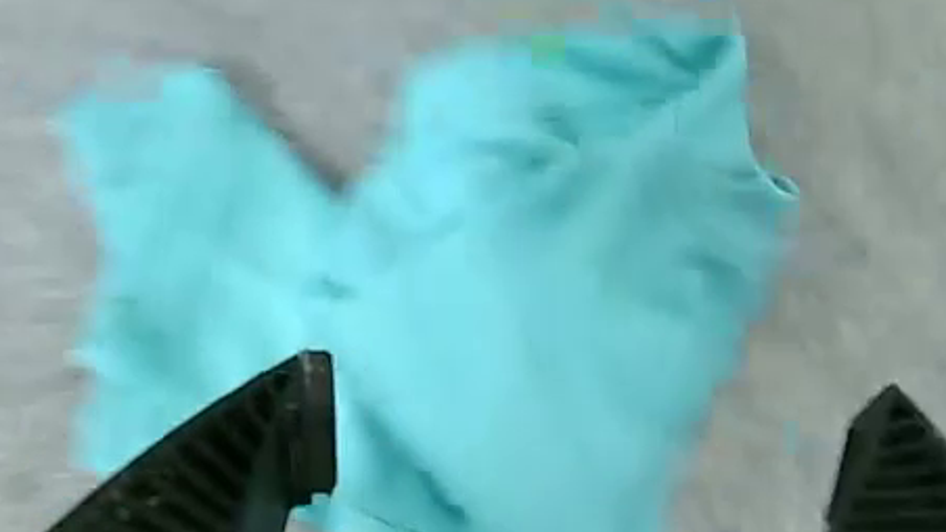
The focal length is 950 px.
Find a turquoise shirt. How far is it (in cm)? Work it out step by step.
Pixel: (526, 258)
Edge pixels: (89, 371), (745, 336)
Apparent size = sqrt((745 - 89)**2 + (371 - 336)**2) = 657 px
Real size ~ 20.0 cm
Distance from the camera = focal length * real size / apparent size = 950 * 20.0 / 657 = 28.9 cm
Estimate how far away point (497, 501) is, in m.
0.267
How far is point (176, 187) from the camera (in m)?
0.278
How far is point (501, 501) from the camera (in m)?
0.267
